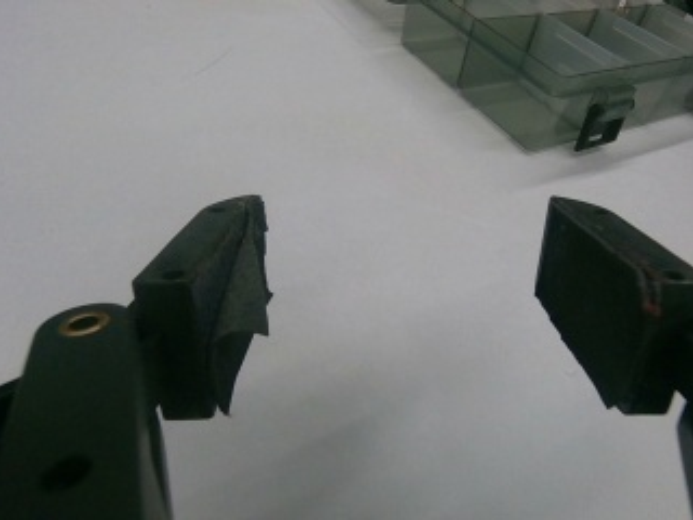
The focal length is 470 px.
which nearer the spot at pixel column 144, row 189 vs the spot at pixel column 115, row 105	the spot at pixel column 144, row 189
sensor-to-spot at pixel column 98, row 313 distance	2.9 in
the spot at pixel column 115, row 105 to the spot at pixel column 553, row 235 dist	8.1 in
the spot at pixel column 622, row 360 distance to camera	3.1 in
camera depth of the spot at pixel column 525, row 408	5.5 in
the spot at pixel column 681, row 109 depth value	10.6 in
